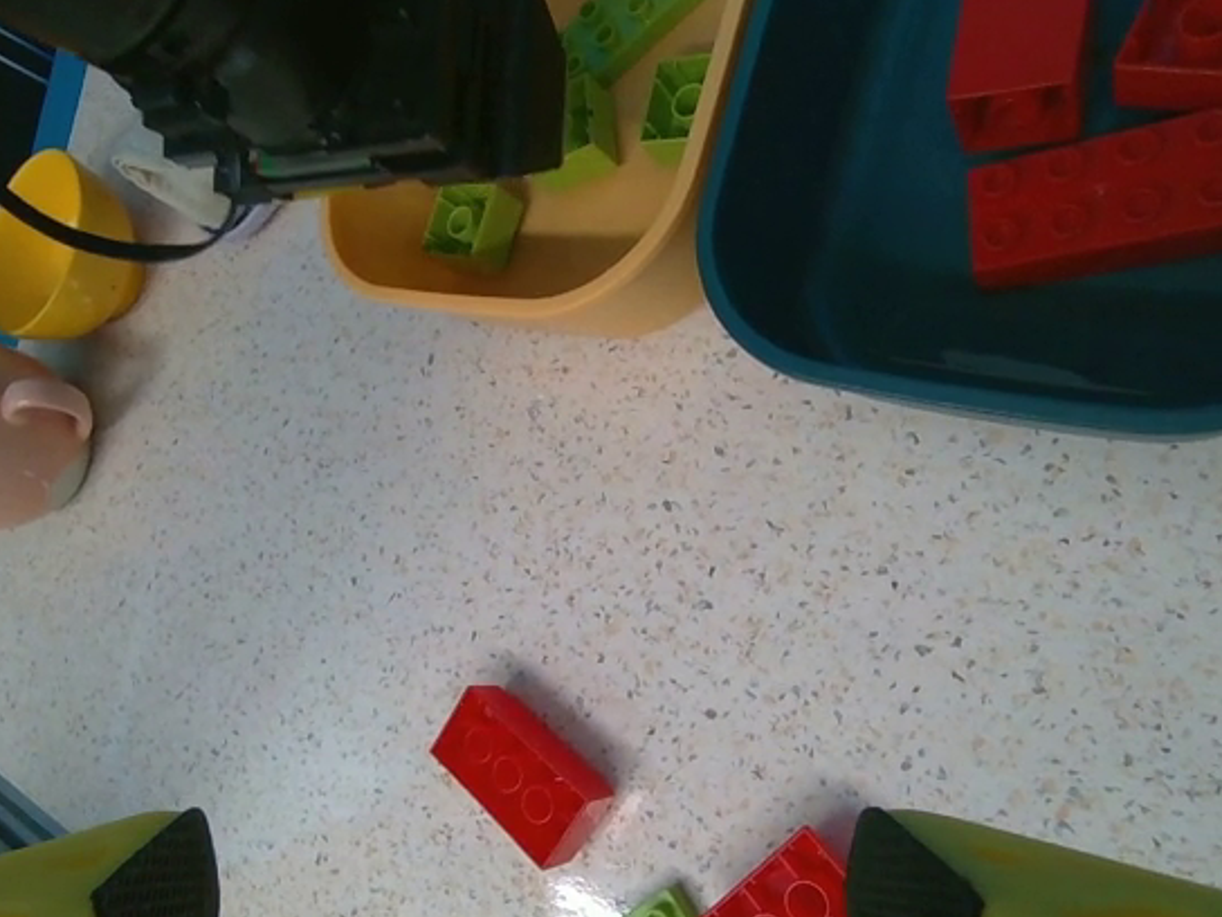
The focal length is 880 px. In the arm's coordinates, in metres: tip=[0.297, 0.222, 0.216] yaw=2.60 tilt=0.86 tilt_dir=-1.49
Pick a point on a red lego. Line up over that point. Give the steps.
Red lego: at (502, 754)
Where the gripper would land: (912, 759)
Error right in the picture ≈ -0.134 m
Error up in the picture ≈ 0.000 m
Picture right, in the arm's axes = (cos(yaw), sin(yaw)) = (cos(2.60), sin(2.60)) = (-0.857, 0.516)
Picture up, in the arm's axes = (-sin(yaw), cos(yaw)) = (-0.516, -0.857)
Move = error right × picture right + error up × picture up = -0.134 × (-0.857, 0.516) + 0.000 × (-0.516, -0.857) = (0.115, -0.069) m
Target = tip + move = (0.297, 0.222) + (0.115, -0.069) = (0.412, 0.153) m
Distance to move = √(0.115² + (-0.069)²) = 0.134 m
Lined up to begin with (within 0.02 m)? 0.134 ≥ 0.02, so no
